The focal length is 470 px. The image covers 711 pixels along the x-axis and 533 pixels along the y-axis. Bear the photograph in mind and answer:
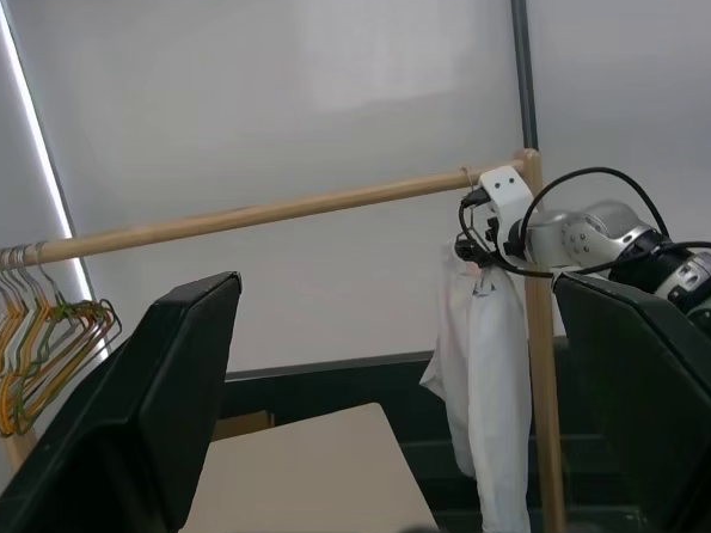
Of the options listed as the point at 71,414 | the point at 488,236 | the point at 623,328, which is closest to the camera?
the point at 71,414

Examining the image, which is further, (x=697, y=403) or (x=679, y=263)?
(x=679, y=263)

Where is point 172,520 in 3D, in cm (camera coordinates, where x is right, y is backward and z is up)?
(-2.8, -7.1, -3.8)

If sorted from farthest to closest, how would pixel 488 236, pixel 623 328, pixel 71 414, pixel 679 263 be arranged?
pixel 488 236
pixel 679 263
pixel 623 328
pixel 71 414

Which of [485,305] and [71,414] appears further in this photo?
[485,305]

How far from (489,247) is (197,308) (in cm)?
49.7

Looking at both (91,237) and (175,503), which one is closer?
(175,503)

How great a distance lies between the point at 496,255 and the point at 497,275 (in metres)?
0.035

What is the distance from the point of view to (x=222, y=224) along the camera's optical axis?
2.075ft

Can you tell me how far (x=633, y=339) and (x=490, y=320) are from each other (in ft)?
1.627

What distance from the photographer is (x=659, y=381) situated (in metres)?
0.073

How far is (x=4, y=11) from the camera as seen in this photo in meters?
1.087

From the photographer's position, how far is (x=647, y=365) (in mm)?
75

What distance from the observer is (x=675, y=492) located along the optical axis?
68 mm

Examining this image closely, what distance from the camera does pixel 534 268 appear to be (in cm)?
49.5

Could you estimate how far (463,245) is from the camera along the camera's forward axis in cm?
55.6

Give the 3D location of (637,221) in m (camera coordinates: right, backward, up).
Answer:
(0.235, -0.394, 0.038)

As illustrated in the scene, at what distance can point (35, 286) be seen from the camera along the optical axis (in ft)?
1.965

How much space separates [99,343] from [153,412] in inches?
29.93

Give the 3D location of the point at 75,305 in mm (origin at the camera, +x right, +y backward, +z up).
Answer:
(-417, -694, -58)

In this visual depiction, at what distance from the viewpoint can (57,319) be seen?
2.066 ft

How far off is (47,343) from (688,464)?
2.287 ft

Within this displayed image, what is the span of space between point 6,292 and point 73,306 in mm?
102
